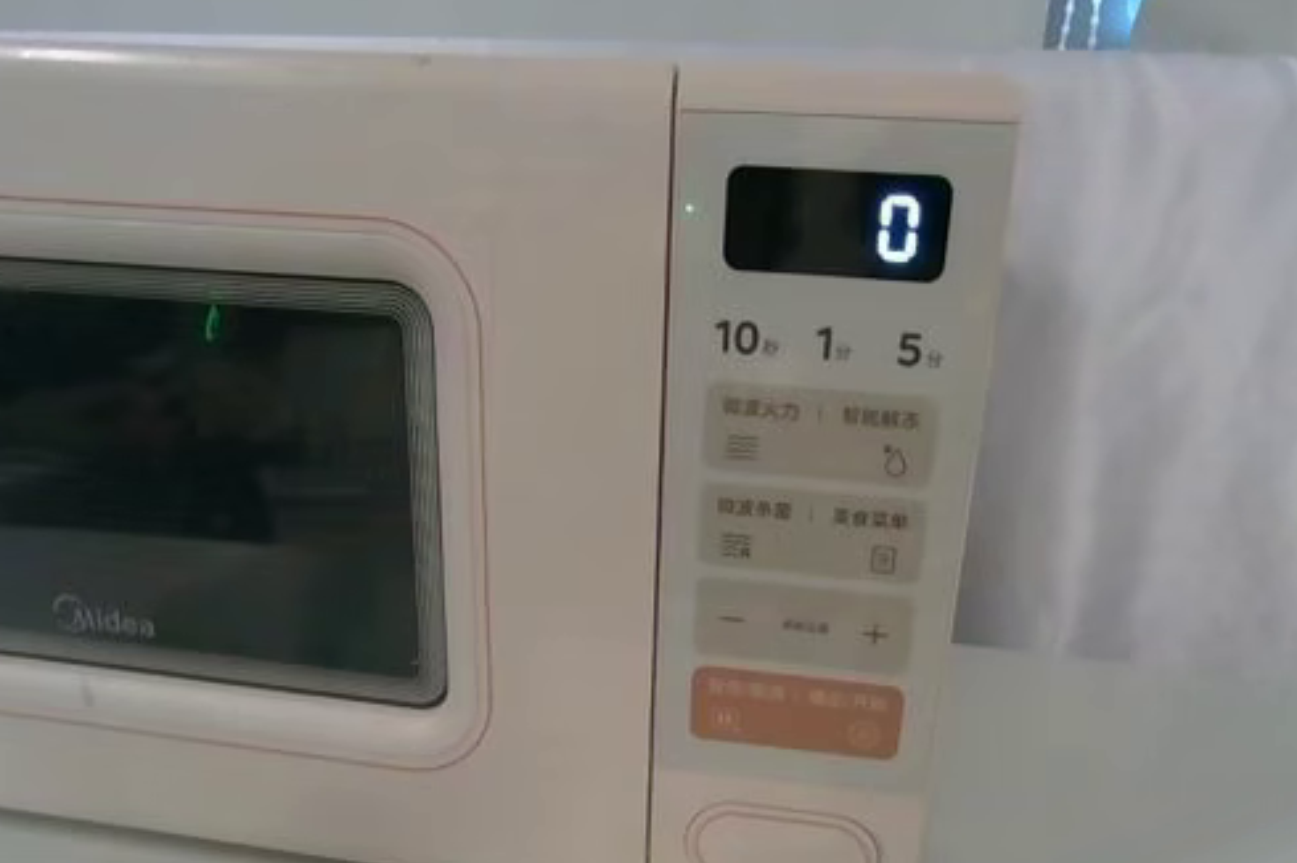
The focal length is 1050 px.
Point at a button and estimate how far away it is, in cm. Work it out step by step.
Location: (782, 851)
Edge pixels: (686, 840), (881, 860)
Size in the image = sqrt((881 - 686)^2 + (860 - 840)^2) = 196 px
Real size ≈ 5.7 cm
Distance = focal length * real size / size in the image = 1050 * 5.7 / 196 = 30.5 cm
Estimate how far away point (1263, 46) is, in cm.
60.0
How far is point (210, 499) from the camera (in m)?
0.303
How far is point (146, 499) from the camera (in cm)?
30.6
